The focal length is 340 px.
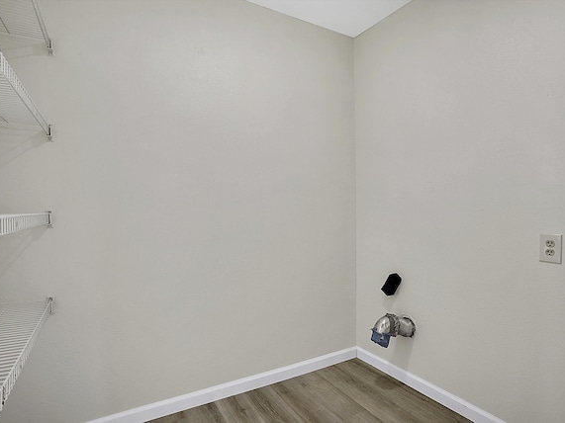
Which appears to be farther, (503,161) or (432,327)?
(432,327)

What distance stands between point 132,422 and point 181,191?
120 centimetres

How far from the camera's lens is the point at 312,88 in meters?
2.28

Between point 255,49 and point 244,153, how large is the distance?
641 mm

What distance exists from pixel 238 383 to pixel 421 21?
2364mm

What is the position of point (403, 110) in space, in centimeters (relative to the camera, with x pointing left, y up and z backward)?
(-74, 62, -209)

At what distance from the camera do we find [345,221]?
2433mm

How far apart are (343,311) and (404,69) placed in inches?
64.6

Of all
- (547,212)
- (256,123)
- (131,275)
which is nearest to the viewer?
(547,212)

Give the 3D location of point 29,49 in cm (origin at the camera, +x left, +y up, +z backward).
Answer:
(112, 72, -153)

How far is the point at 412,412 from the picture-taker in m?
1.82

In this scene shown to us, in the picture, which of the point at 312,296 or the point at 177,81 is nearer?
the point at 177,81

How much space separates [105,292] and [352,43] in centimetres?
224

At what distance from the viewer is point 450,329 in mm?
1837

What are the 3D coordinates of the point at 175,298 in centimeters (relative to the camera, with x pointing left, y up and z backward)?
(57, -47, -185)

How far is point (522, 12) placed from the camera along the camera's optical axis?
1.51m

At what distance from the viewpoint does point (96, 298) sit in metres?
1.67

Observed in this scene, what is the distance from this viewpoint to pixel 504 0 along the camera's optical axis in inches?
62.0

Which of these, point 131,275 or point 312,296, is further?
point 312,296

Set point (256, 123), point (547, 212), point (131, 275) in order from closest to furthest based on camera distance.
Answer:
point (547, 212) < point (131, 275) < point (256, 123)

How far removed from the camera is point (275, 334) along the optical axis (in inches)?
85.0

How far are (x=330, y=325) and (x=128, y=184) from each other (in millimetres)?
1584

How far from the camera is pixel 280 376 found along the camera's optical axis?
85.2 inches
